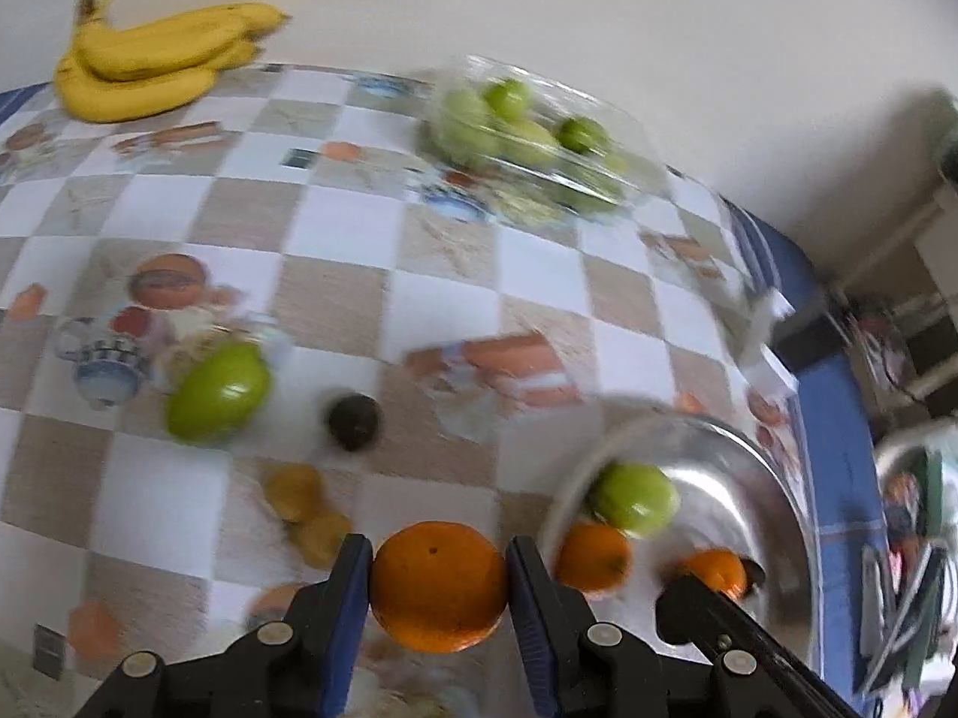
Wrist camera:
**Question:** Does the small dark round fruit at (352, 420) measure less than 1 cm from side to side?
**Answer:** no

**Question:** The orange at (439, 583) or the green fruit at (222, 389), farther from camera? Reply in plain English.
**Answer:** The green fruit lies farther out.

